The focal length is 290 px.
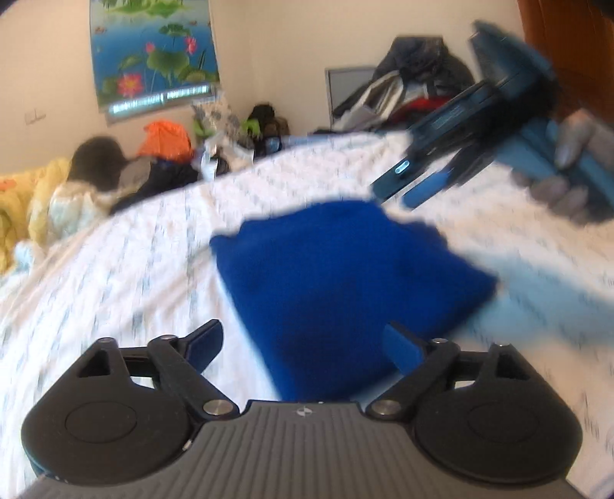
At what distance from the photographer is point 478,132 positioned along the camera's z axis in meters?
0.153

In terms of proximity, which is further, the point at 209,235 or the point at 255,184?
the point at 255,184

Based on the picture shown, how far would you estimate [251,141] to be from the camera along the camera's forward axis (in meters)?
1.038

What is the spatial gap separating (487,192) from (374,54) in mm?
2070

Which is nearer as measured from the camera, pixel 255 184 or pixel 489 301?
pixel 489 301

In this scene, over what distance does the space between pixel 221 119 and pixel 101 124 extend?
3.413 ft

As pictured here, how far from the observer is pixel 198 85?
2.091 metres

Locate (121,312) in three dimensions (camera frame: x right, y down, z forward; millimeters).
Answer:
(-203, 62, 270)

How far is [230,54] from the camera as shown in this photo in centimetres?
223.8

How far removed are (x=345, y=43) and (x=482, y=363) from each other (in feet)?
8.515

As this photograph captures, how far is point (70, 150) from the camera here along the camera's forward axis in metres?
1.394

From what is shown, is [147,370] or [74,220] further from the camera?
[74,220]

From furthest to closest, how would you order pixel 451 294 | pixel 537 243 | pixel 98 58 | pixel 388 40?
1. pixel 388 40
2. pixel 98 58
3. pixel 537 243
4. pixel 451 294

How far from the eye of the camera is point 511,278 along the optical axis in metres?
0.230

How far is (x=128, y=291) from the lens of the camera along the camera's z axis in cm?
30.5

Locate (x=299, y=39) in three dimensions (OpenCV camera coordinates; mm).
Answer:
(-24, -2025, 2089)

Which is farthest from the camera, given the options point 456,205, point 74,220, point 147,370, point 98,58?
point 98,58

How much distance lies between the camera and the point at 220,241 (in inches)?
13.08

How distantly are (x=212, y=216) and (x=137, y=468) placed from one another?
0.471 m

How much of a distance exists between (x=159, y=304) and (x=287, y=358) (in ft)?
0.573

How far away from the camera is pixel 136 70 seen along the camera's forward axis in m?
1.595

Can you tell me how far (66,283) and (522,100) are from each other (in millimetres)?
592

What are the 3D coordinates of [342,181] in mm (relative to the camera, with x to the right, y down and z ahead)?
(77, -148, 542)
